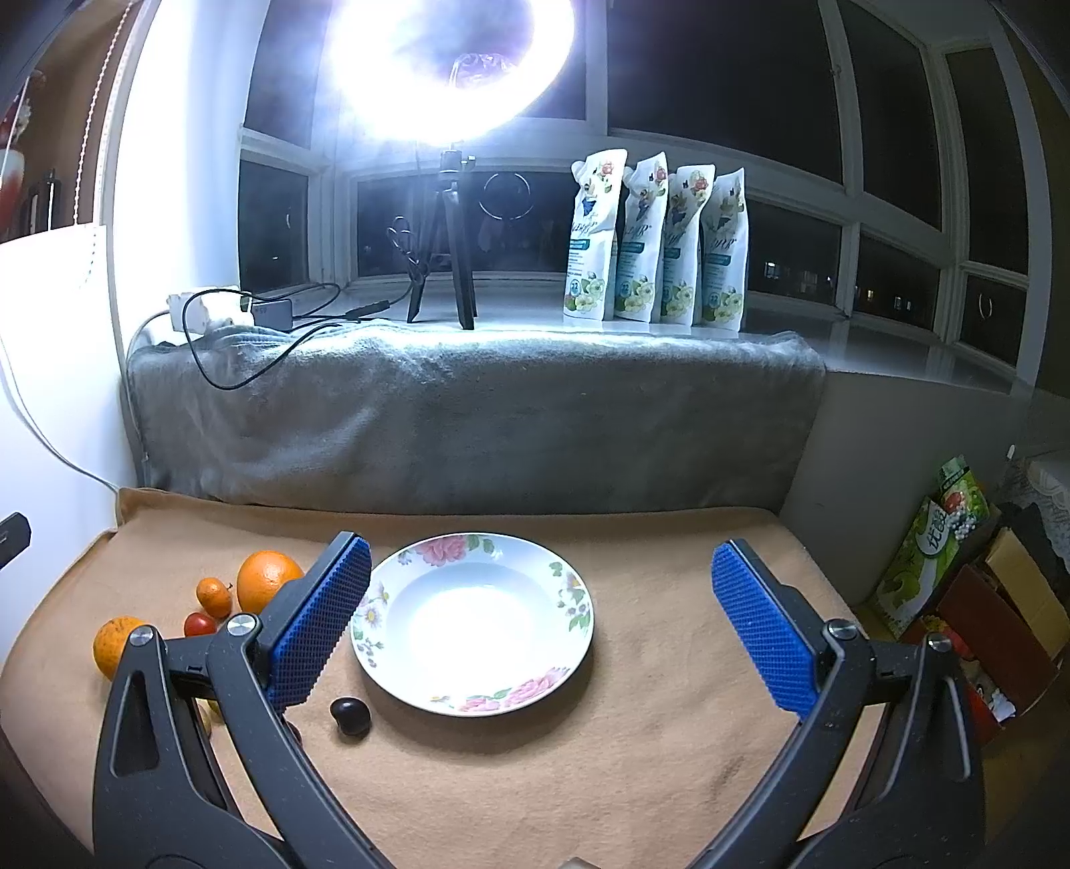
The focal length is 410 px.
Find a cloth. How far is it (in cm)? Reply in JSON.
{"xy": [376, 418], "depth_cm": 34.2}
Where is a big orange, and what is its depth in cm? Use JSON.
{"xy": [261, 574], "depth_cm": 24.9}
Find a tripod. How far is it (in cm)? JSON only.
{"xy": [447, 212], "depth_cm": 40.0}
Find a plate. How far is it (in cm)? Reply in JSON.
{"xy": [466, 626], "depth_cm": 28.9}
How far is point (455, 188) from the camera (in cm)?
39.3
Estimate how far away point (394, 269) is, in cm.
104.7
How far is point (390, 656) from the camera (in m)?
0.24
